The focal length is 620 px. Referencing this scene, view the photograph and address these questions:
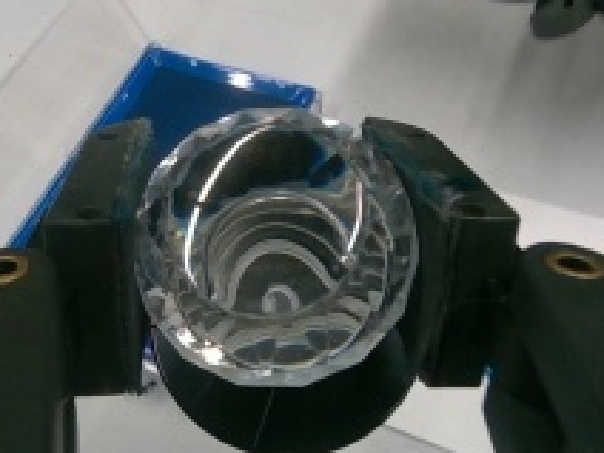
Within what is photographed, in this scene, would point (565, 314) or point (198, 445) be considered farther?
point (198, 445)

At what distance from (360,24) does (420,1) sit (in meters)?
0.034

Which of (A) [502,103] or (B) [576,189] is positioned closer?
(B) [576,189]

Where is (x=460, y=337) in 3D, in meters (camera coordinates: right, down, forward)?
(0.021, 0.015, 0.089)

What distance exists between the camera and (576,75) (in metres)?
0.289

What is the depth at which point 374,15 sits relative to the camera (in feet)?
1.024

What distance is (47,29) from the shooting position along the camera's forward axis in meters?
0.245

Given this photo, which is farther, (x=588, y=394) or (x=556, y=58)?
(x=556, y=58)

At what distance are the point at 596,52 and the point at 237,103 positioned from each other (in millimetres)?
165

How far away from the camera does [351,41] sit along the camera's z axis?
11.94 inches

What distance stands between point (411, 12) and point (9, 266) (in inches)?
10.91

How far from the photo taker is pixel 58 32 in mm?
252

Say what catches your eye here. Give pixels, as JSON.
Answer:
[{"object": "stamp", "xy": [274, 252]}]

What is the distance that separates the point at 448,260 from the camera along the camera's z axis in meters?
0.084

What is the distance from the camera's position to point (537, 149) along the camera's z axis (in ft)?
0.881

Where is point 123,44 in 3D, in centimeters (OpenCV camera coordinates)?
(-9.1, -9.4, 30.6)

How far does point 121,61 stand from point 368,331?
0.837 ft

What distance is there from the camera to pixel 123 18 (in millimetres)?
315
